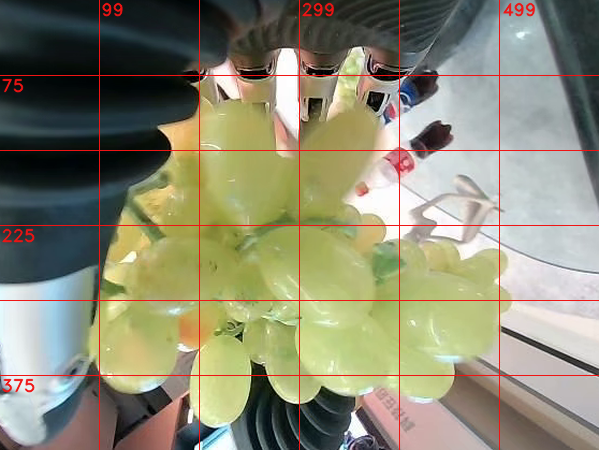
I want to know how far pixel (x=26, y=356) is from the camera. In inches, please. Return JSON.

{"result_in": 2.5}

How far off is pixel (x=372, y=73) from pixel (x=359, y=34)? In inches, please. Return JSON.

{"result_in": 1.2}

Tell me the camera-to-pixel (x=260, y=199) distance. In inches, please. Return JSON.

{"result_in": 3.7}

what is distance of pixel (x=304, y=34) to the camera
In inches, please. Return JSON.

{"result_in": 3.3}

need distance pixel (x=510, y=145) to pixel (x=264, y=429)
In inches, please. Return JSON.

{"result_in": 27.1}

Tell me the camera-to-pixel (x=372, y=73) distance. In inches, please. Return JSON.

{"result_in": 4.4}

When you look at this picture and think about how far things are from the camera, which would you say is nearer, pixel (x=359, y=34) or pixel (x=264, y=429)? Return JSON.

{"result": "pixel (x=359, y=34)"}

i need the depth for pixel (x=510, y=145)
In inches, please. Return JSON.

{"result_in": 25.6}

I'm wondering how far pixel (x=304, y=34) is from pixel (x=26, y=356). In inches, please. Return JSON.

{"result_in": 3.6}

